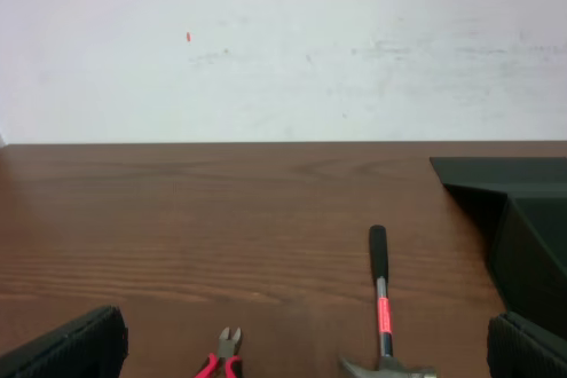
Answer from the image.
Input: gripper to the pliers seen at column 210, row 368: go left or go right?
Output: Confirmed: left.
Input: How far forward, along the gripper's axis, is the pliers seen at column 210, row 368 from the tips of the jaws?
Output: It's 4.2 in.
